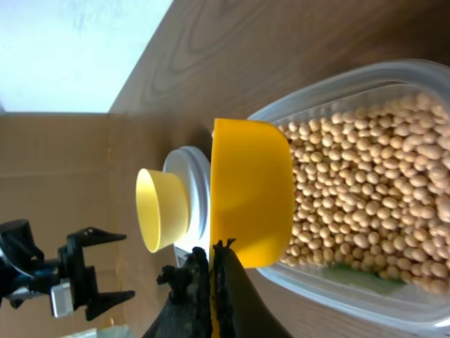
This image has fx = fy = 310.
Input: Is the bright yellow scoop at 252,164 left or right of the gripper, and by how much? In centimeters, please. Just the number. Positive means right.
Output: 1.9
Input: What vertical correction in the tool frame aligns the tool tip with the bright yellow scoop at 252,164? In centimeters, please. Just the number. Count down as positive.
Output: -2.4
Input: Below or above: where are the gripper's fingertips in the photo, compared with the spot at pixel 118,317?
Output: above
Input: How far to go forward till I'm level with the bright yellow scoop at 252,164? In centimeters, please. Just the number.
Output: 3.4
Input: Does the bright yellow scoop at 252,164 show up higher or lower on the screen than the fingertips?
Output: higher
